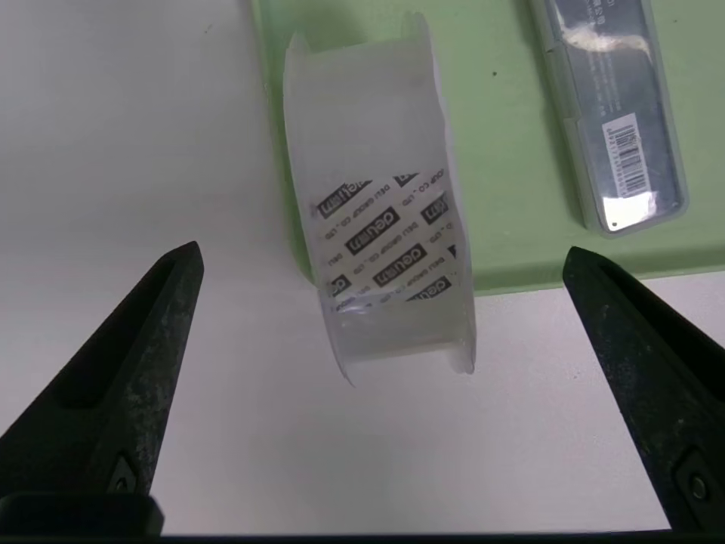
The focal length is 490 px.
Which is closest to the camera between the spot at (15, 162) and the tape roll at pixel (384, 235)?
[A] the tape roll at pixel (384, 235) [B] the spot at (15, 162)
[A] the tape roll at pixel (384, 235)
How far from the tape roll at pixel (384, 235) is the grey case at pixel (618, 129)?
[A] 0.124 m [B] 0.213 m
[A] 0.124 m
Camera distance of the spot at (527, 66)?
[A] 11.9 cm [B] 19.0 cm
[B] 19.0 cm
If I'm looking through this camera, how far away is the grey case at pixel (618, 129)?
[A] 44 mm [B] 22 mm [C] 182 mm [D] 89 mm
[C] 182 mm
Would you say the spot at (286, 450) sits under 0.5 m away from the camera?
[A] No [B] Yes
[B] Yes
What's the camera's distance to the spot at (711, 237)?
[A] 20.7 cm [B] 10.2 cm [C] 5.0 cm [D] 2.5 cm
[A] 20.7 cm
